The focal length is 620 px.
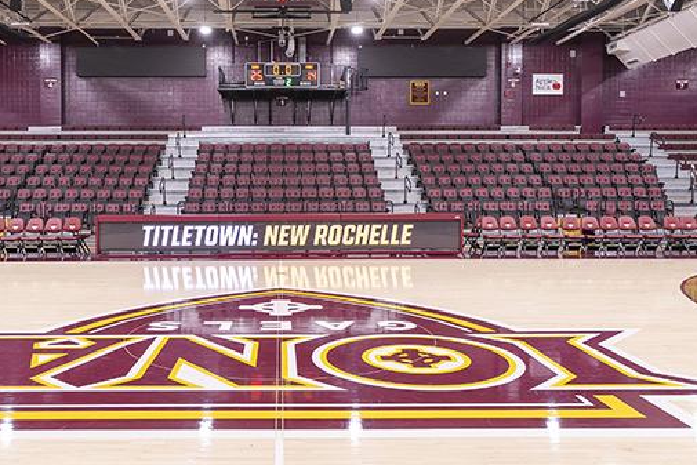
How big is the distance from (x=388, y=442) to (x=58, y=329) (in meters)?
4.40

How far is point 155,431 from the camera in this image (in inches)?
167

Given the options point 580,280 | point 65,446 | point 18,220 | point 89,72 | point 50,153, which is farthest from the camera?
point 89,72

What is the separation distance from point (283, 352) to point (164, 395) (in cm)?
148

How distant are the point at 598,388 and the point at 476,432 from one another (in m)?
1.53

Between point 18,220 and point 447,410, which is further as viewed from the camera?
point 18,220

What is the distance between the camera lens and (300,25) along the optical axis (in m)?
20.0

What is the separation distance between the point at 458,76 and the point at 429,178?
667 cm

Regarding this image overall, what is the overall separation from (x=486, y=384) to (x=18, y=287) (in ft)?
24.3

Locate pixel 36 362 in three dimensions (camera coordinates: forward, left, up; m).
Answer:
(5.61, 2.95, -1.22)

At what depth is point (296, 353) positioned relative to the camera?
20.0 feet

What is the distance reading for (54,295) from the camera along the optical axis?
8.62 meters

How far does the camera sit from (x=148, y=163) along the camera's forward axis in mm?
17277

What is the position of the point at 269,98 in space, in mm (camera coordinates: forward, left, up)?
(21002, 2783, 4680)

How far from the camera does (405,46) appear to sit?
2173 centimetres

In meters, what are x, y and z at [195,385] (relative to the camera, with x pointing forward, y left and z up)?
(5.14, 1.30, -1.28)

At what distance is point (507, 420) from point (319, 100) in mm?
17541

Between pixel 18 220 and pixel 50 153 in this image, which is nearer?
pixel 18 220

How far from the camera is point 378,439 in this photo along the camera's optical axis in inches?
168

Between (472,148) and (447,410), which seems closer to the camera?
(447,410)

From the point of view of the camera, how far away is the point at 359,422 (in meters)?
4.53

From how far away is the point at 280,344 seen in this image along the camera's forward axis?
641 centimetres

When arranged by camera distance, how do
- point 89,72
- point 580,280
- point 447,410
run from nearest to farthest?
point 447,410
point 580,280
point 89,72
